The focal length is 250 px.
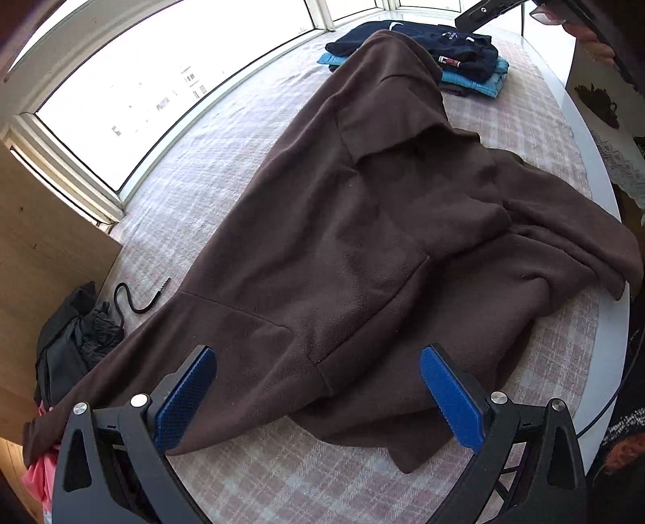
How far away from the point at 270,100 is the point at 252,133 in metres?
0.101

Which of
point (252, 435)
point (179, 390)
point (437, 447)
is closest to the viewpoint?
point (179, 390)

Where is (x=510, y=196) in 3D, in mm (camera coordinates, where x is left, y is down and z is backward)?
(-152, -59, -146)

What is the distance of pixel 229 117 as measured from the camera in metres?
0.347

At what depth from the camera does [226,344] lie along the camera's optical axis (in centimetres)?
16.5

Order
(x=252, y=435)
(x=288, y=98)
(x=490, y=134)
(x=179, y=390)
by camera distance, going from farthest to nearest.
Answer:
(x=288, y=98) > (x=490, y=134) > (x=252, y=435) > (x=179, y=390)

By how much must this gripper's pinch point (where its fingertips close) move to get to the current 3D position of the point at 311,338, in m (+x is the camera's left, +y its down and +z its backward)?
(0.005, 0.004, -0.010)

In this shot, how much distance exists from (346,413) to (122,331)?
26.6 cm

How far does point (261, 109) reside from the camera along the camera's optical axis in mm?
324

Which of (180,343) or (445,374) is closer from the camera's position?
(445,374)

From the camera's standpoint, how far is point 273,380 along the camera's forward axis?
0.138 m

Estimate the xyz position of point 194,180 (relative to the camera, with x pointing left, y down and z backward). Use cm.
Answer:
(17.0, -12.3, -29.1)

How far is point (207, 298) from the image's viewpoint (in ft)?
0.585

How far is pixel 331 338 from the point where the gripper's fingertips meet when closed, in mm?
11

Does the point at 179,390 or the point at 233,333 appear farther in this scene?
the point at 233,333

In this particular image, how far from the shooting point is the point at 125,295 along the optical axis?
248 mm

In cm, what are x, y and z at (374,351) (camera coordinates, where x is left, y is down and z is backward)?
(-3.2, 4.7, -13.7)

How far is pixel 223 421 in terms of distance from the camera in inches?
5.37

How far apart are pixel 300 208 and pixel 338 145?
0.217ft

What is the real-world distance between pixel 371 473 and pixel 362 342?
91mm

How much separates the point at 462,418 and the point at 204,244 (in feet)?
0.819

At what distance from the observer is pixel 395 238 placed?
0.157 m

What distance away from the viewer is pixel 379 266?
14.9cm

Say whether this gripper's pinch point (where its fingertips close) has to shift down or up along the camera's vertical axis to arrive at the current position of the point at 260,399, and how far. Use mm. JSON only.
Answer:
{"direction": "down", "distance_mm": 43}

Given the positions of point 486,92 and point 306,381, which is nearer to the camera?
point 306,381

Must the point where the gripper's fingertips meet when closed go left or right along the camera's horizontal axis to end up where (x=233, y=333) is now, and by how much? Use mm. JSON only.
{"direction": "left", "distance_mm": 62}

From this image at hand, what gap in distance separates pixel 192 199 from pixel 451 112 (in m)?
0.333
